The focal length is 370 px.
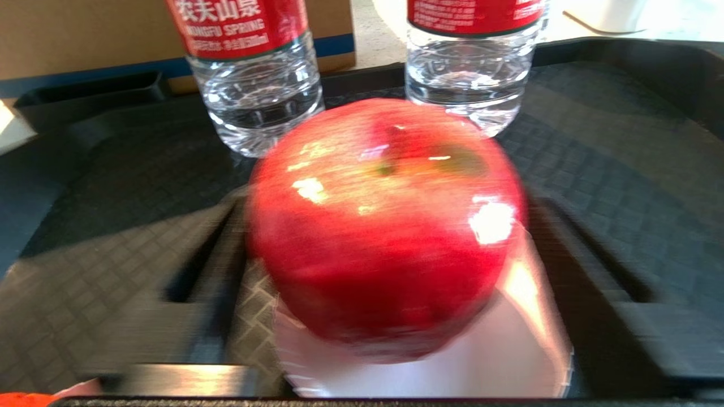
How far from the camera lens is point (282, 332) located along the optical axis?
0.128 m

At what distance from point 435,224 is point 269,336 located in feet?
0.301

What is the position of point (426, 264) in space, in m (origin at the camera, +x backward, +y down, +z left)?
(-0.078, 0.013, -0.014)

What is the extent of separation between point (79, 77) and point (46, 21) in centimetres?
3.8

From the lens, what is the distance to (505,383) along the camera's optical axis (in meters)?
0.110

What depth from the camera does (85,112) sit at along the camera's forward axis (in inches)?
9.81

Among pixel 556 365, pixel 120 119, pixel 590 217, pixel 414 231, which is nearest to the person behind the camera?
pixel 414 231

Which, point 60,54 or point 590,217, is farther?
point 60,54

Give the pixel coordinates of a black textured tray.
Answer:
(113, 226)

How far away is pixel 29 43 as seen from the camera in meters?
0.246

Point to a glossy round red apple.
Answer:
(384, 226)

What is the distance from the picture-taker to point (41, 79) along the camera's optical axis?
0.263 meters

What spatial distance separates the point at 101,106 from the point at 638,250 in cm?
32.2

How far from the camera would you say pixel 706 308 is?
0.131 m

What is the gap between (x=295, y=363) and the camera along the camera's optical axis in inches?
4.75

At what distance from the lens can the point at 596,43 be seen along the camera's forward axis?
0.826 feet

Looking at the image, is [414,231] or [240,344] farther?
[240,344]

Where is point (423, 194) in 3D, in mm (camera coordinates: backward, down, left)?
(-82, -2, -14)
